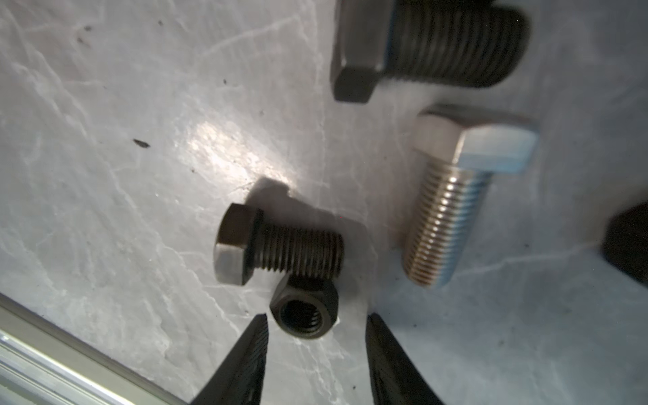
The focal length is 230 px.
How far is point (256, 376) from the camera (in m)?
0.081
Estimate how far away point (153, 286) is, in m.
0.112
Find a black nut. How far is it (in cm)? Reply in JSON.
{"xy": [307, 325], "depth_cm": 8.9}
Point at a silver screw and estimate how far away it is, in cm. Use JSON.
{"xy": [476, 142], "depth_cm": 4.6}
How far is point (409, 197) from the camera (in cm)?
7.6
